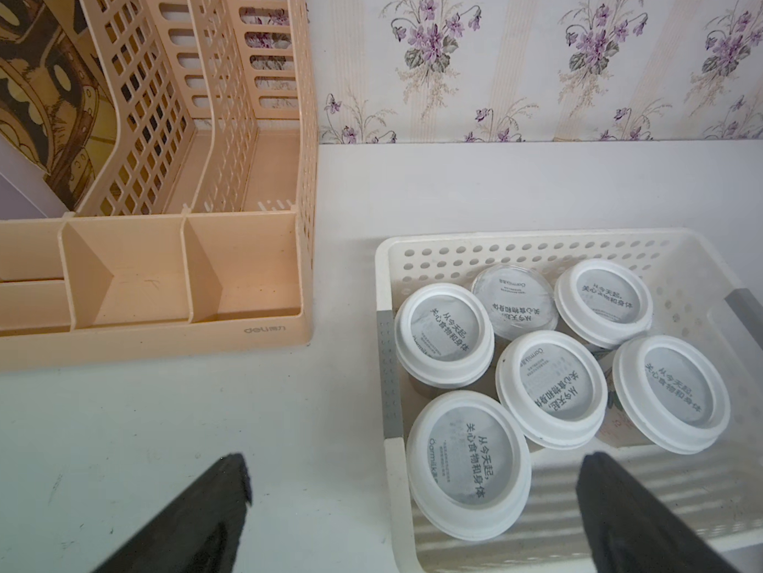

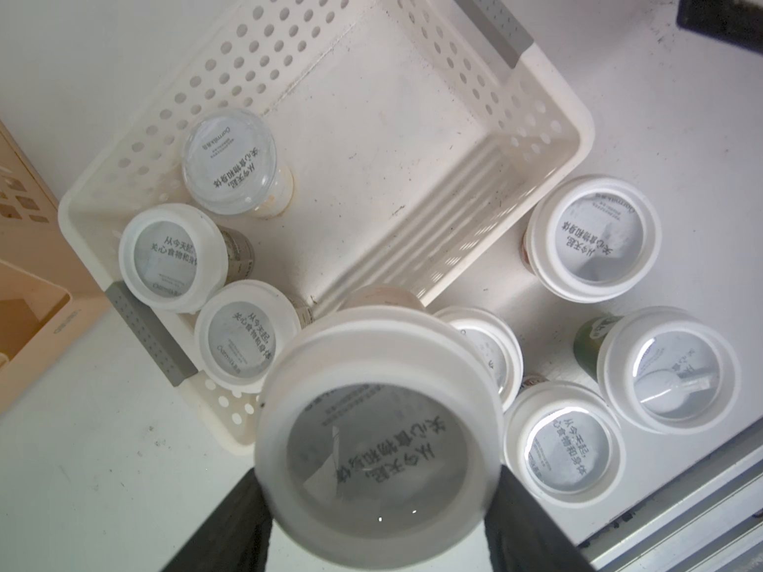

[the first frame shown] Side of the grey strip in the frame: right.
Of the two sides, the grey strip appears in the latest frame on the left.
